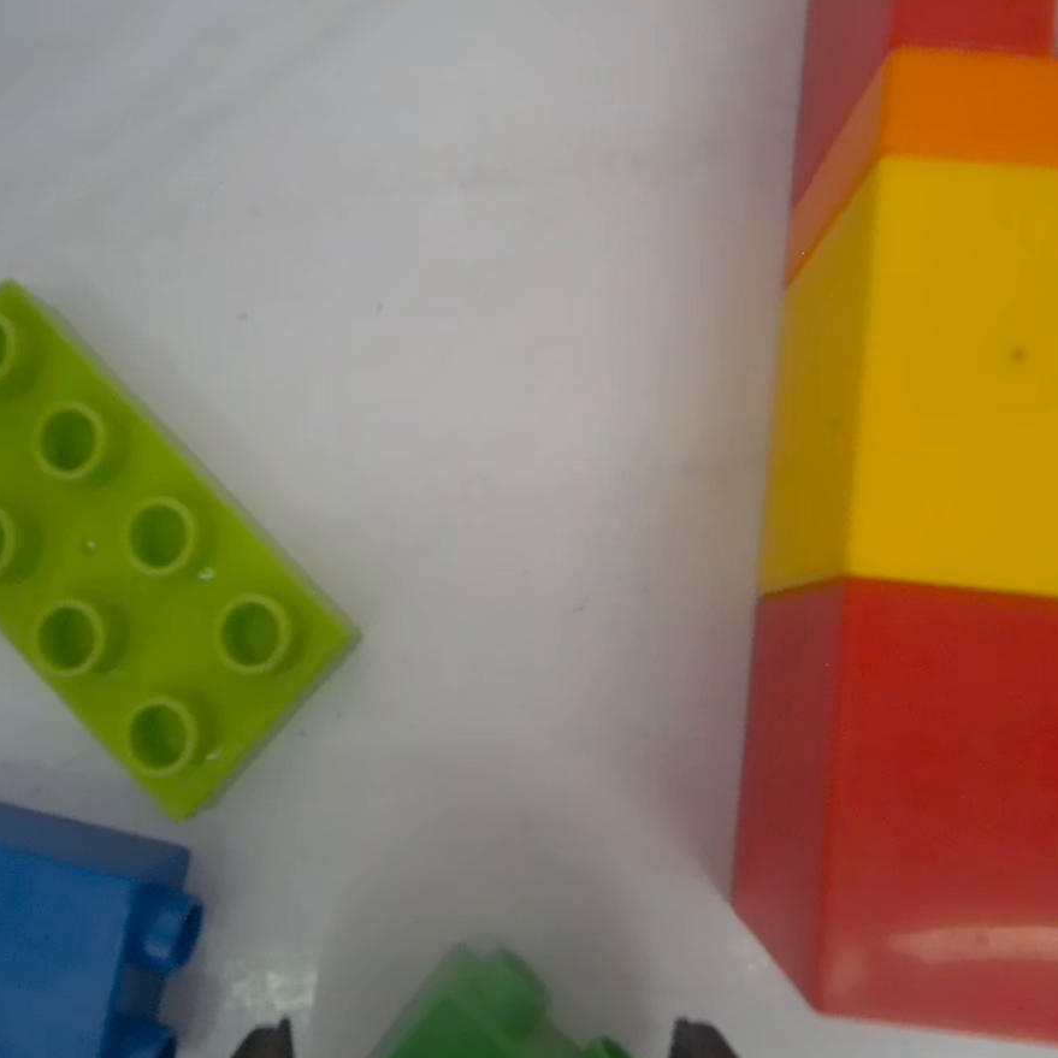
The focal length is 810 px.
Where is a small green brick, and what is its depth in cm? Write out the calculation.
Position in the image: (178, 631)
Edge pixels: (5, 636), (190, 458)
Apparent span = √((190 − 5)² + (636 − 458)²) = 257 px
Physical span ≈ 3.2 cm
Distance from the camera = focal length × physical span / apparent span = 810 × 3.2 / 257 = 10.1 cm
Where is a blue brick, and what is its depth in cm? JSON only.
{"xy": [10, 927], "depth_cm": 9.6}
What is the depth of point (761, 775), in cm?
9.9
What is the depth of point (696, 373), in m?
0.109
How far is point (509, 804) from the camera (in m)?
0.109
